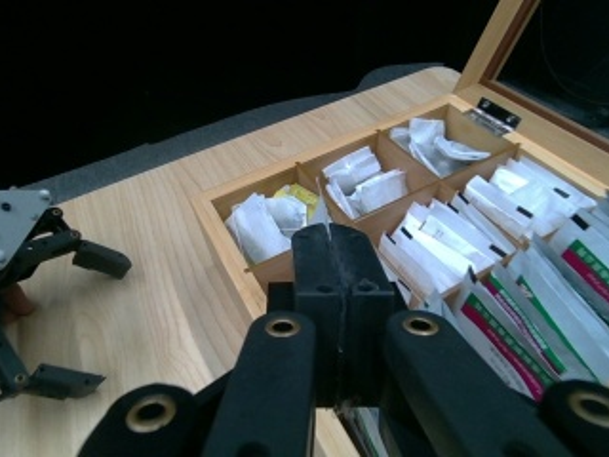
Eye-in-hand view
* **the spot at pixel (166,259) depth estimate:** 13.6 inches
* **farther one between the spot at pixel (276,427) and the spot at pixel (353,105):** The spot at pixel (353,105)
* **farther target (the spot at pixel (118,206), the spot at pixel (84,273)):** The spot at pixel (118,206)
* **the spot at pixel (160,242) vs the spot at pixel (438,82) farther:** The spot at pixel (438,82)
* **dist the spot at pixel (160,242) to the spot at pixel (438,82):** 14.4 inches
